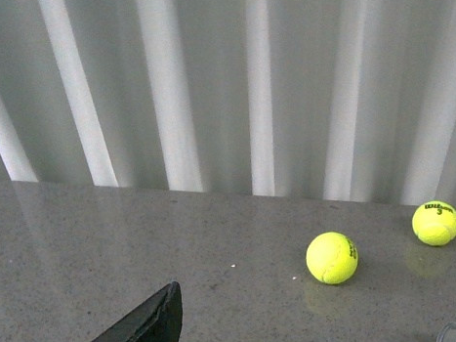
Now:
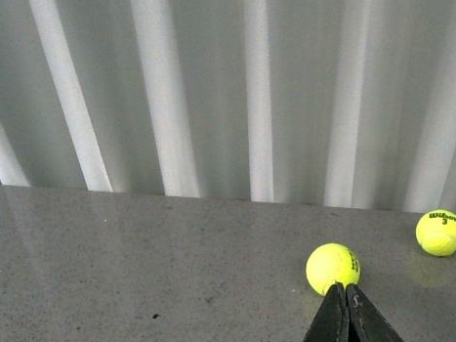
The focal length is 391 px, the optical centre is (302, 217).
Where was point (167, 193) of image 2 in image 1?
[171, 188]
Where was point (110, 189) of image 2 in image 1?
[116, 183]
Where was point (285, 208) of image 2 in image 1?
[286, 201]
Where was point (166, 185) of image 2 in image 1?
[170, 179]
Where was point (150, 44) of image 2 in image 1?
[155, 42]
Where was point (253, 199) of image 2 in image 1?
[254, 193]
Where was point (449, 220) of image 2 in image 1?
[444, 210]
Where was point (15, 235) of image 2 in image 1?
[25, 227]
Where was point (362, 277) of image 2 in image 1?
[360, 265]
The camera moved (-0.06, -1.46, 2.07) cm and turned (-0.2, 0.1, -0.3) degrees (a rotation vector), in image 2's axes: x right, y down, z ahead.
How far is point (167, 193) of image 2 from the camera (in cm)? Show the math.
Match in image 1: (171, 188)
Lens distortion: small
Without the rotation = (171, 188) rotated by (0.2, -0.1, 0.3) degrees = (170, 186)
Parallax in y = 186 − 193 = -7 px, too small to triangulate
Depth ≈ 70.4 cm
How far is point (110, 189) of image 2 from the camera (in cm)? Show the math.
Match in image 1: (116, 183)
Lens distortion: small
Without the rotation = (116, 183) rotated by (0.2, -0.1, 0.3) degrees = (115, 181)
Parallax in y = 181 − 189 = -8 px, too small to triangulate
Depth ≈ 68.7 cm
